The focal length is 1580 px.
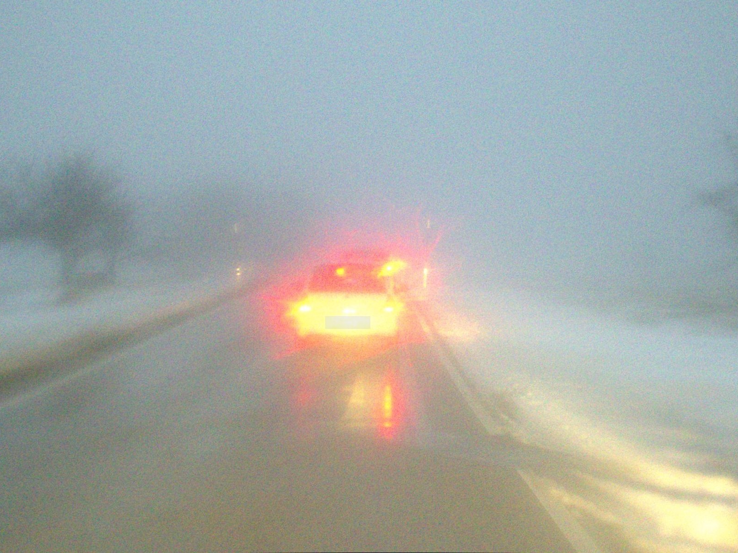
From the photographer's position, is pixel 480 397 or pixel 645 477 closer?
pixel 645 477

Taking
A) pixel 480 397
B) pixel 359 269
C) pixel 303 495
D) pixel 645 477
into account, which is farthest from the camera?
pixel 359 269

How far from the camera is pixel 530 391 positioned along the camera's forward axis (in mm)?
17381

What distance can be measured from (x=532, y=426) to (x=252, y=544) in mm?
6267

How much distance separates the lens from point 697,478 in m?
9.89

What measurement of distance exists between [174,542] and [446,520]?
5.43 feet

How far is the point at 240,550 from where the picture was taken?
26.5ft

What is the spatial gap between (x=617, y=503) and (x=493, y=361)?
13010 millimetres

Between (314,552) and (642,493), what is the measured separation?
259cm

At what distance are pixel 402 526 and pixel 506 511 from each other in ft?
2.66

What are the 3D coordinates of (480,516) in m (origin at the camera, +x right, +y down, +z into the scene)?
(0.65, 1.39, 9.17)

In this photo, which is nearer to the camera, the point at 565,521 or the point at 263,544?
the point at 263,544

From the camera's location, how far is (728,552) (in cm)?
795

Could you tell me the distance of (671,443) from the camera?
38.0 ft

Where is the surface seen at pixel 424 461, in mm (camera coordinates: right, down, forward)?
(407, 1352, 11594)

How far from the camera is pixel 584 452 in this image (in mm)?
12323

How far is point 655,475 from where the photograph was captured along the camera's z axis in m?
10.6

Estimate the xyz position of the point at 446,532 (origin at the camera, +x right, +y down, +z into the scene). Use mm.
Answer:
(429, 1412, 8779)

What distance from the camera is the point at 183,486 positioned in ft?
32.6

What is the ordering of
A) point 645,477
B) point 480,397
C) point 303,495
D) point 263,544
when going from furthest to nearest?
point 480,397 > point 645,477 > point 303,495 > point 263,544

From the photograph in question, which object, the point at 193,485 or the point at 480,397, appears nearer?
the point at 193,485

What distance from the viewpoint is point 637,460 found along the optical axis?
1110 centimetres

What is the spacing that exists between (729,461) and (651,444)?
60 cm
